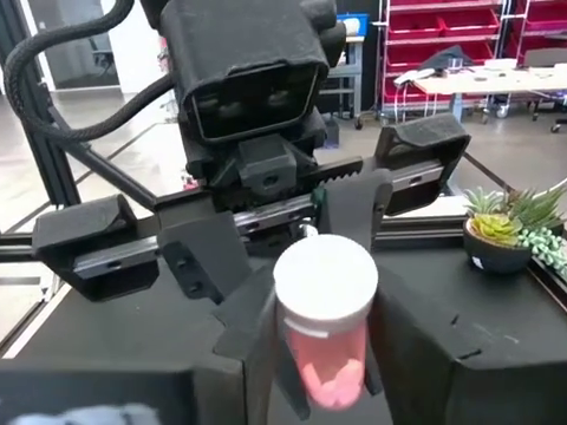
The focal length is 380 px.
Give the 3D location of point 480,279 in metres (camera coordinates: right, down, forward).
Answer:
(0.285, 0.097, 0.553)

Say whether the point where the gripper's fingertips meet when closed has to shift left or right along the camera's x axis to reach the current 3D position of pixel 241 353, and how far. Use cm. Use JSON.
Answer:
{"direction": "left", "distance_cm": 1.6}

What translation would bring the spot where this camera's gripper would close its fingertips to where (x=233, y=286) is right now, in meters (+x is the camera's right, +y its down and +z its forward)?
(-0.029, 0.009, 0.036)

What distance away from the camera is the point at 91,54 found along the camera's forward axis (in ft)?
15.831

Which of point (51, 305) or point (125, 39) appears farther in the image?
point (125, 39)

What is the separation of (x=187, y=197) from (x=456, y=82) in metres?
2.619

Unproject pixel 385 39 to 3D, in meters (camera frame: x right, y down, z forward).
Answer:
(1.063, -1.805, 3.981)

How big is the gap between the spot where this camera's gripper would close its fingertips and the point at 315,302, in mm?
21

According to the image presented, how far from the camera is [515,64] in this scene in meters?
2.454

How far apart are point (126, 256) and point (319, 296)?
9.9cm

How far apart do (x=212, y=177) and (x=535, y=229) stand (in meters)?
0.529

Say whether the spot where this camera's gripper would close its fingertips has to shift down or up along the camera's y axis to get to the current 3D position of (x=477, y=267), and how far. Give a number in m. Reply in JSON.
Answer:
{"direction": "down", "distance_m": 0.064}

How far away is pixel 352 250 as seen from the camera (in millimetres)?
97

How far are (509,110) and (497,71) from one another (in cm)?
251.9

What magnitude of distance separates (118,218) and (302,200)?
0.251 feet

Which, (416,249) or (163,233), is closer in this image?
(163,233)

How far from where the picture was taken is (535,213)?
0.528 meters

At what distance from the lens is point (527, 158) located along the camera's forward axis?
3217 millimetres

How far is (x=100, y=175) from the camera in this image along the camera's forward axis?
1.906 ft

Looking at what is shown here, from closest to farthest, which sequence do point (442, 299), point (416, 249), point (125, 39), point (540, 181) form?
point (442, 299) → point (416, 249) → point (540, 181) → point (125, 39)

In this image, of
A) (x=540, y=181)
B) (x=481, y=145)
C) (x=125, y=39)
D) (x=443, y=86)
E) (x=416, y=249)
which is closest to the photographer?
(x=416, y=249)

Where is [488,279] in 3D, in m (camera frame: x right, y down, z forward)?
(0.297, 0.097, 0.552)

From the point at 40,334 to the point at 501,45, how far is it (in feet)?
15.497

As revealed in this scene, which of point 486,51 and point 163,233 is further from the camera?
point 486,51

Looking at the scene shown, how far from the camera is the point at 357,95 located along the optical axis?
4296 mm

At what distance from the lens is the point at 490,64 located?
2.500 meters

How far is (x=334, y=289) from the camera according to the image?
9.0 cm
